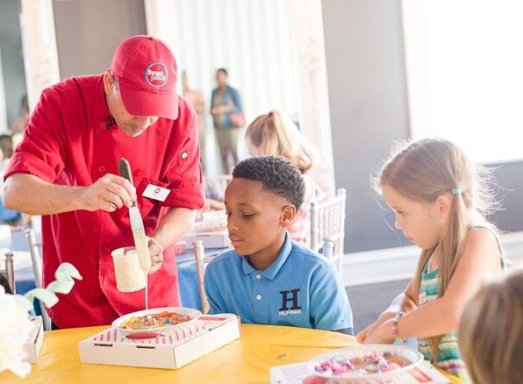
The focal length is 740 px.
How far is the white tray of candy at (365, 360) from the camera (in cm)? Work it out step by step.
Opposite edges: (308, 367), (422, 357)
Real size ≈ 20.1 cm
Size in pixels = sqrt((422 - 308)^2 + (367 - 357)^2) = 114 px
Depth = focal length * real size / size in pixels = 740 * 20.1 / 114 = 130.5 cm
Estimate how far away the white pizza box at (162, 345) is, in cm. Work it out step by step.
Opposite edges: (79, 357), (240, 333)
Real size ≈ 33.4 cm
Size in pixels = sqrt((240 - 79)^2 + (357 - 333)^2) = 163 px
Depth = focal length * real size / size in pixels = 740 * 33.4 / 163 = 151.6 cm
